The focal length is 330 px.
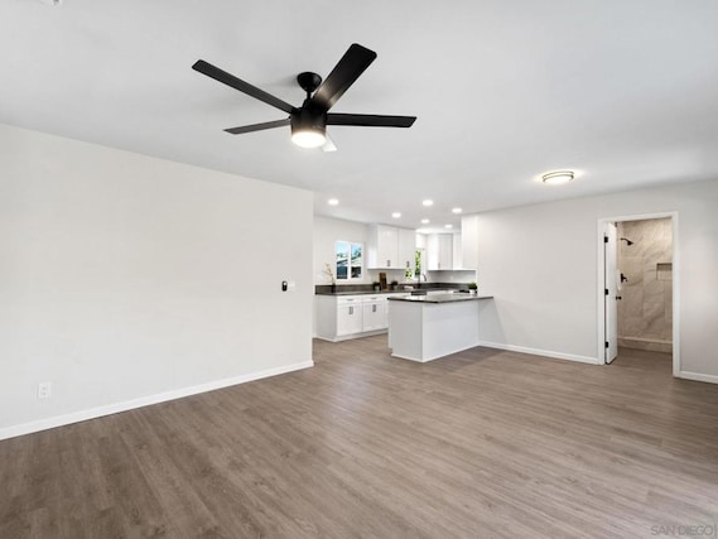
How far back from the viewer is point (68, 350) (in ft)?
9.17

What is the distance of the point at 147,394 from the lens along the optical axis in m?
3.23

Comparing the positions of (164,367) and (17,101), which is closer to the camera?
(17,101)

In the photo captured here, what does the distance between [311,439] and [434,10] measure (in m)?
2.81

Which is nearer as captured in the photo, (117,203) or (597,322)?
(117,203)

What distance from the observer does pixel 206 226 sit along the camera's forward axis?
3653 millimetres

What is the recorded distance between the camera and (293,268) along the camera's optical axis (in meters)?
4.50

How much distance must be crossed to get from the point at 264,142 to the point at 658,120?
311 centimetres

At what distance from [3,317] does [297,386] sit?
267 centimetres

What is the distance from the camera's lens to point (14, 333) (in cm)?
255

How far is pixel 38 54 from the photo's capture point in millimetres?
1743

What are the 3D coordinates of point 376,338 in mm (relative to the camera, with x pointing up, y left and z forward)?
(-1394, -331, 6746)

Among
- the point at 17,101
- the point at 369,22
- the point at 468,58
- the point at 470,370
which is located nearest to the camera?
the point at 369,22

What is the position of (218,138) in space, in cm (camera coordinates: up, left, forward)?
(115, 124, 287)

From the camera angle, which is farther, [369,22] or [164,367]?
[164,367]

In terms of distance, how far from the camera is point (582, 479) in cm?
220

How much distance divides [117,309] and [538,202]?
5888mm

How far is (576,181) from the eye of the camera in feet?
14.1

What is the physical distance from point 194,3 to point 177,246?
8.22ft

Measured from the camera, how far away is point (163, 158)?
3322 millimetres

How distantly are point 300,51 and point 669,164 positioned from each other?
4.06 m

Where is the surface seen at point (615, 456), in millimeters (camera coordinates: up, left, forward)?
(-1328, -1810, 2482)

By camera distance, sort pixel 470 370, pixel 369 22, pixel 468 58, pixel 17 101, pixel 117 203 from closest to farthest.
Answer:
pixel 369 22 → pixel 468 58 → pixel 17 101 → pixel 117 203 → pixel 470 370
